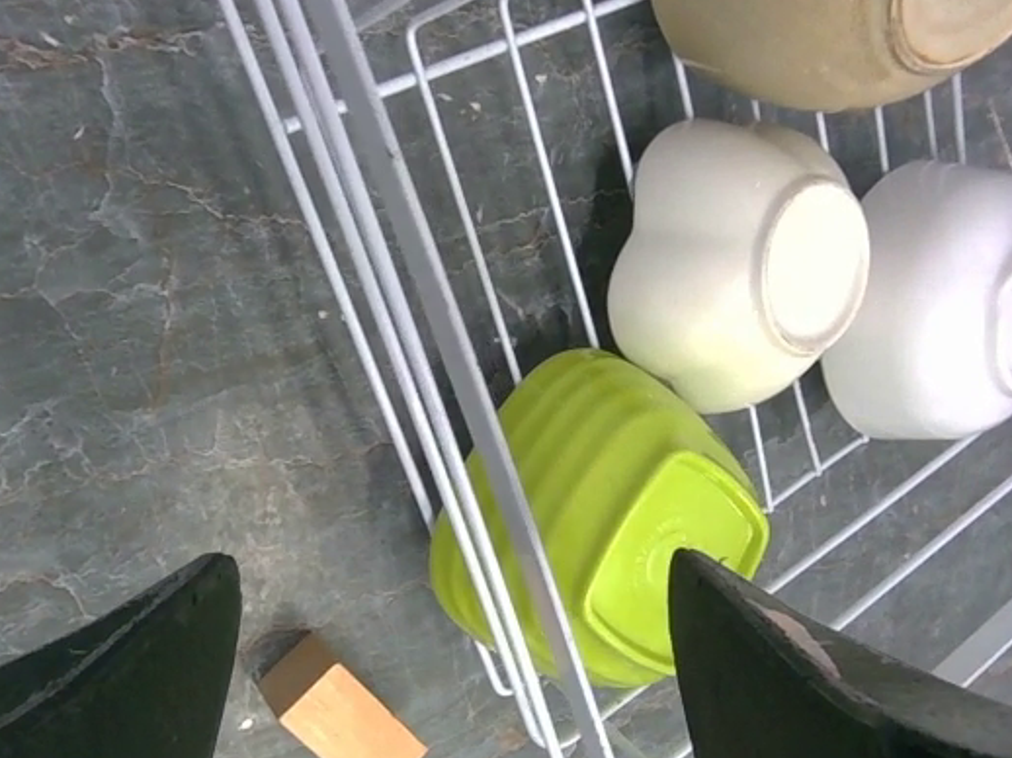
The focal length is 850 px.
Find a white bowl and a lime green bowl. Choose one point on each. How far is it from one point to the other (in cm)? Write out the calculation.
White bowl: at (956, 344), depth ~ 29.2 cm
Lime green bowl: at (628, 471), depth ~ 23.2 cm
Offset across the image ~ 13.4 cm
Depth offset = 29.2 - 23.2 = 6.0 cm
Straight-line distance = sqrt(offset across the image**2 + depth offset**2) = sqrt(13.4**2 + 6.0**2) = 14.7 cm
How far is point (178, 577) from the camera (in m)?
0.13
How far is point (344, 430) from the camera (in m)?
0.26
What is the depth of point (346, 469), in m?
0.27
